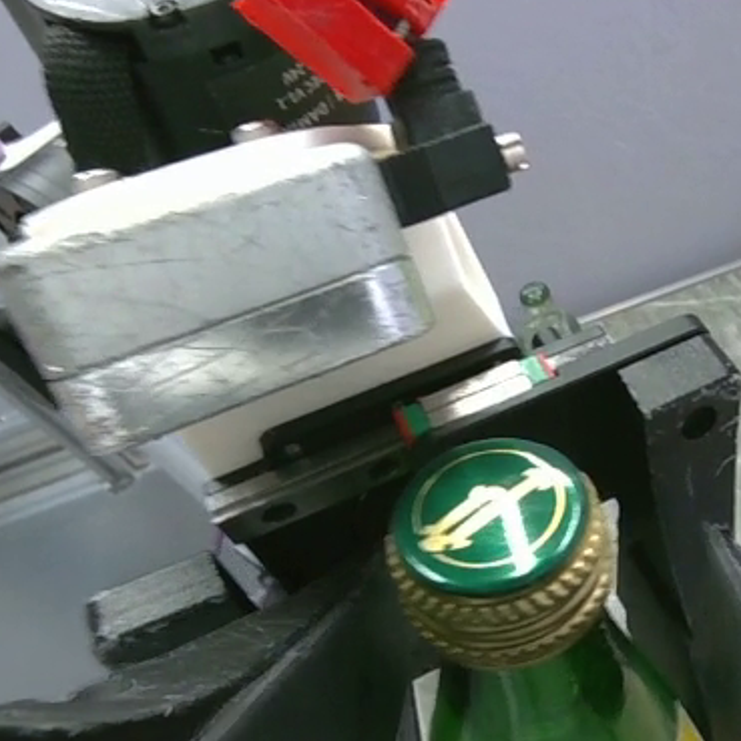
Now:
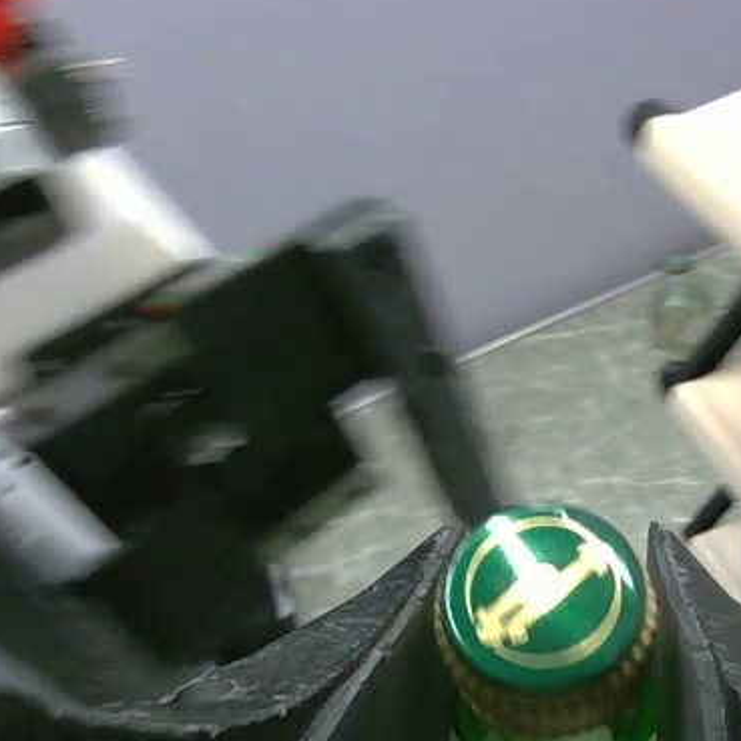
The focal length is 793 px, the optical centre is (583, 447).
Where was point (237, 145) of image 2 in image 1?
hidden
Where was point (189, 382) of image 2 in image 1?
hidden
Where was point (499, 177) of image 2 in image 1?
[636, 129]
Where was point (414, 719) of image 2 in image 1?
on the gripper
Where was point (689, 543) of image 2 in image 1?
out of view
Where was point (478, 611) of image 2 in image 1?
moved
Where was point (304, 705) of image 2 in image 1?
on the gripper
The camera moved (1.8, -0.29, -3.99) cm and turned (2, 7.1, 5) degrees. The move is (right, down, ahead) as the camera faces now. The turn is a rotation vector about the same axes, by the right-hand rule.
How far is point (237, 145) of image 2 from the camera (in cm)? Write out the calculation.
Same point in image 1: hidden, so can't triangulate
Depth by eye ≈ 70.7 cm
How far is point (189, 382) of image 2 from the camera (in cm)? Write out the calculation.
Same point in image 1: hidden, so can't triangulate
Depth by eye ≈ 19.7 cm
